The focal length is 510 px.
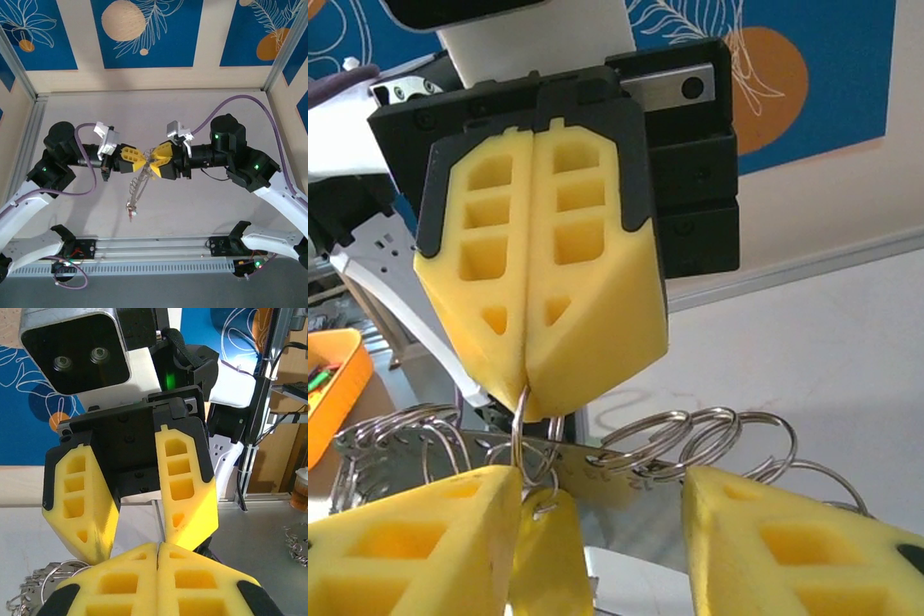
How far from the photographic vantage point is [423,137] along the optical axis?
0.136 metres

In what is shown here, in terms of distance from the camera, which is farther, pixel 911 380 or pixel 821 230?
pixel 821 230

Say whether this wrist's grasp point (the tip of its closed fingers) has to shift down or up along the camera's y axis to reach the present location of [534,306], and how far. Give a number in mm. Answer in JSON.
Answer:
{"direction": "up", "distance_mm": 34}

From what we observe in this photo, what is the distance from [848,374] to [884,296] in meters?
0.144

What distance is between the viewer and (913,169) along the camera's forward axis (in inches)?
29.87

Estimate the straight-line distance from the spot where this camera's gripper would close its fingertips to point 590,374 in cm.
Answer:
2.1

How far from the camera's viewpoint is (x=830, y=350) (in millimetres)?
611

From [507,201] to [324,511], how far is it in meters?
0.651

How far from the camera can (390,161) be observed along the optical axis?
5.48 inches

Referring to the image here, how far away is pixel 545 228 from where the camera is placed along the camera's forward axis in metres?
0.101

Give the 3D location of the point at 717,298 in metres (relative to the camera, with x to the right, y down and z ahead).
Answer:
(0.146, -0.014, 0.736)

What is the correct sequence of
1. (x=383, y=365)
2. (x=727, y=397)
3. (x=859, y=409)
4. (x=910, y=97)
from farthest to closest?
(x=383, y=365) → (x=910, y=97) → (x=727, y=397) → (x=859, y=409)

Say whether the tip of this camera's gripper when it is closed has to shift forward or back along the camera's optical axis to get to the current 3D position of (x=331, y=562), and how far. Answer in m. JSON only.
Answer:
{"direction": "back", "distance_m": 0.035}

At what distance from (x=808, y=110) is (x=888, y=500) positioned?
490 millimetres

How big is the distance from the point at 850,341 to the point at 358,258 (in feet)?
1.785

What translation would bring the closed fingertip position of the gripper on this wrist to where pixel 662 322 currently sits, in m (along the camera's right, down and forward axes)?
(0.013, -0.030, 0.016)

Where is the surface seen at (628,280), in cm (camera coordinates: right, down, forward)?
(0.2, -0.5, 9.6)

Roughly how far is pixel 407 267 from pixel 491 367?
0.390 metres

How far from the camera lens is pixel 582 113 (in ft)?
0.385

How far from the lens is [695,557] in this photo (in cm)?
8.6

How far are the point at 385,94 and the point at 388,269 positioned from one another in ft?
0.704

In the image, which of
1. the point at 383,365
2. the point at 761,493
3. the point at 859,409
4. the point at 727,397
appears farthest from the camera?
the point at 383,365

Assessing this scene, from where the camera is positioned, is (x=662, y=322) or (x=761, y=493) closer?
(x=761, y=493)

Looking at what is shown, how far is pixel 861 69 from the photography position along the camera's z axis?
2.161 ft

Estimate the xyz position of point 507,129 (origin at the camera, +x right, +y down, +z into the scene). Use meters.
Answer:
(-0.026, -0.043, 0.119)

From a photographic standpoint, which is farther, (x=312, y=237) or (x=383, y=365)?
(x=383, y=365)

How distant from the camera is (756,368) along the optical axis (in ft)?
2.019
